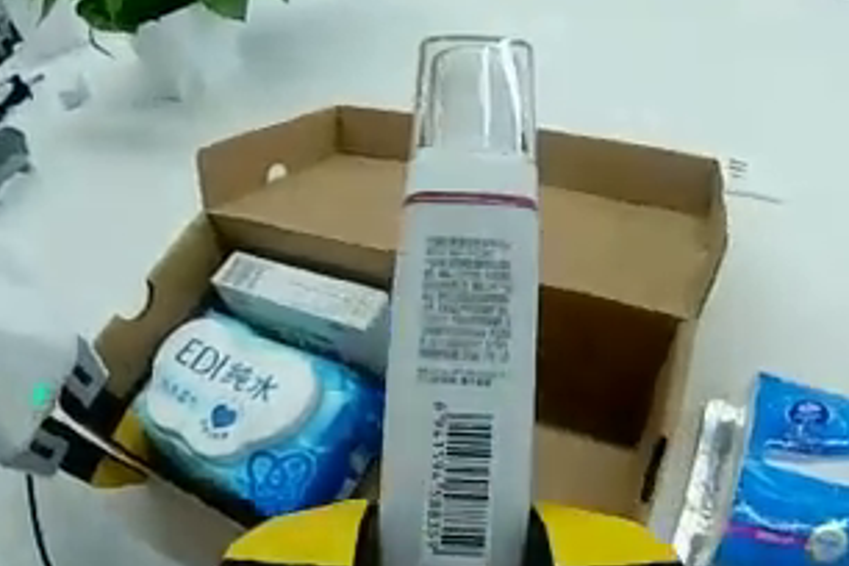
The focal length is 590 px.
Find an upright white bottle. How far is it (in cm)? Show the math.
Pixel: (459, 342)
Opposite edges: (390, 319), (537, 325)
Span in pixels = sqrt((537 - 390)^2 + (325 - 319)^2) = 147 px
True span ≈ 2.6 cm
Depth = focal length * true span / span in pixels = 590 * 2.6 / 147 = 10.4 cm
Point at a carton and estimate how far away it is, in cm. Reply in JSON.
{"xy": [301, 303], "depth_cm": 31.3}
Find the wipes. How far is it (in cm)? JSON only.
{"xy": [251, 403], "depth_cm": 27.2}
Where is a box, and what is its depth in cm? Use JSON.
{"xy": [614, 248], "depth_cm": 30.4}
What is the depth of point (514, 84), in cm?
11.8
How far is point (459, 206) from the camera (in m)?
0.109
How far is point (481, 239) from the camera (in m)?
0.107
